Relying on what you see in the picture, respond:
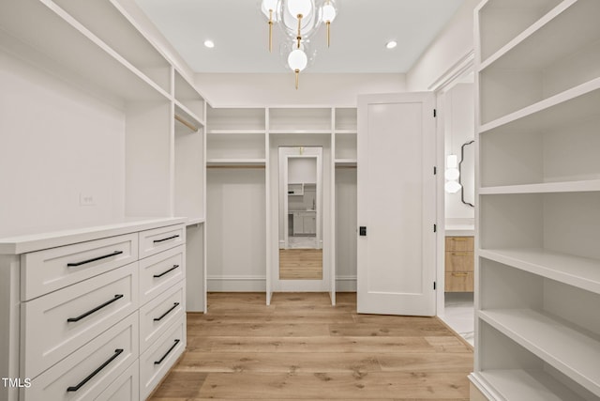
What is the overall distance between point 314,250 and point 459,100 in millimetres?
2691

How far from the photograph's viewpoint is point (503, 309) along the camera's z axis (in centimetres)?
158

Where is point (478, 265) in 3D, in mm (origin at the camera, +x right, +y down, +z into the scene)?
(989, 358, 1572)

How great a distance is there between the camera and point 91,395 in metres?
1.22

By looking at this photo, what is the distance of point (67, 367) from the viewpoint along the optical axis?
1104 mm

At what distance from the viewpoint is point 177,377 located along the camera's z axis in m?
1.89

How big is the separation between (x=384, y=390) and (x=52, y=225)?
215 centimetres

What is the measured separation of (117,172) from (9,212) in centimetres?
84

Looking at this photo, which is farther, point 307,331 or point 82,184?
point 307,331

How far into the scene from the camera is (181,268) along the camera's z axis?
2.11 m

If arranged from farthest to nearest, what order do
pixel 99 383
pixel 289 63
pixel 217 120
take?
pixel 217 120 → pixel 289 63 → pixel 99 383

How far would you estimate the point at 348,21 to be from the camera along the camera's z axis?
2.65 metres

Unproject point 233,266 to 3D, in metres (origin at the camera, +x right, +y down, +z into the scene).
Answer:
(-0.85, 0.85, 3.67)

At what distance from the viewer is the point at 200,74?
367 centimetres

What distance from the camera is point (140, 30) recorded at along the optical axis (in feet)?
5.79

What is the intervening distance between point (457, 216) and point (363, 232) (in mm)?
1538

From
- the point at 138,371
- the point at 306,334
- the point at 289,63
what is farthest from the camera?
the point at 306,334

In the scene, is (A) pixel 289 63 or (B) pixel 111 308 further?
(A) pixel 289 63

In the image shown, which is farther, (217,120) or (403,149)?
(217,120)

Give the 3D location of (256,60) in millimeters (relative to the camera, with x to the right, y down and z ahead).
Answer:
(-511, -1639, 3330)

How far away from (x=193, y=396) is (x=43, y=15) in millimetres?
2086

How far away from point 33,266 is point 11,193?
2.20 ft

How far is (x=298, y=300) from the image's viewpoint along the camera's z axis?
3342 millimetres
